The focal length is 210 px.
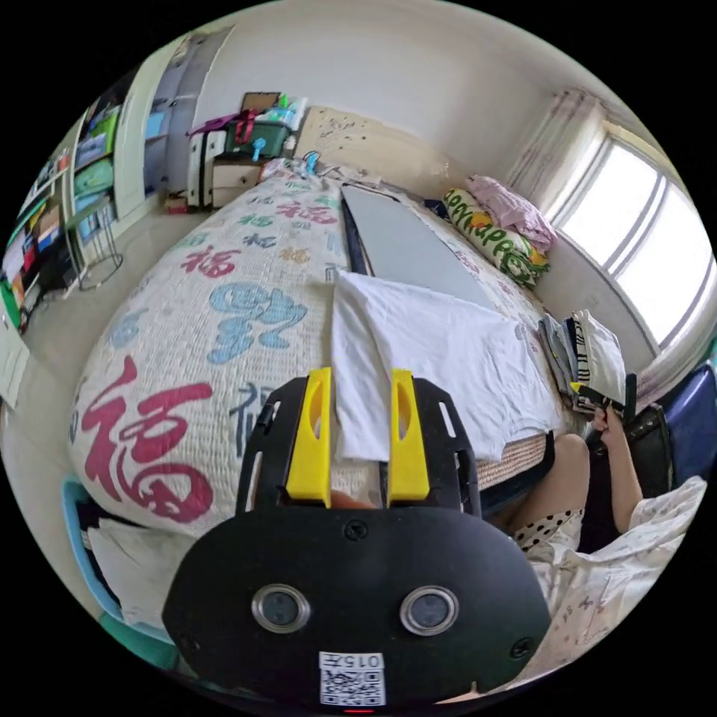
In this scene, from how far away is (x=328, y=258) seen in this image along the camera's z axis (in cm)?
51.5

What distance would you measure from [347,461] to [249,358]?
21.0 centimetres

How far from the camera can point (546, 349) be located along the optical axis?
2.482 ft

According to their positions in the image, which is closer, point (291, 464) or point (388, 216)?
point (291, 464)

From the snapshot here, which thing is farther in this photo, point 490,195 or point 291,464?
point 490,195

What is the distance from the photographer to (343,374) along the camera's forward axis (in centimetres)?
33.2

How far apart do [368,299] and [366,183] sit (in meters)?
1.878

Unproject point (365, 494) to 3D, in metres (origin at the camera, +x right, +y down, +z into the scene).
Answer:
(0.004, 0.172, 0.248)

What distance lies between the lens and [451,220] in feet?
5.649

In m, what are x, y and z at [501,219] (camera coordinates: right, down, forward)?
(1.133, -1.176, 1.237)

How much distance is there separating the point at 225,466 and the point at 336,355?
235 mm

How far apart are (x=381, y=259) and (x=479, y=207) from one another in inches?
71.34

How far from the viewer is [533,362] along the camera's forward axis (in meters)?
0.630

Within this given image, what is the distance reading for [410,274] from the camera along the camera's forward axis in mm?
591

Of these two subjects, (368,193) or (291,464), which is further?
(368,193)

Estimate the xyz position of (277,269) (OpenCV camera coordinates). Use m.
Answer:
(-0.198, -0.223, 0.440)

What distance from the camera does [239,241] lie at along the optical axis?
46.2 cm

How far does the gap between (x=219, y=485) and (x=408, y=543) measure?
0.831 ft

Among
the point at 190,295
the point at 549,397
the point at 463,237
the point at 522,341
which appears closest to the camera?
the point at 190,295

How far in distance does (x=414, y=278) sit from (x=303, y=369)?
17.68 inches

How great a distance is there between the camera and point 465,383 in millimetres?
412

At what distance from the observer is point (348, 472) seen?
0.258m

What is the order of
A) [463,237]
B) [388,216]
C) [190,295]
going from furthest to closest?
[463,237]
[388,216]
[190,295]
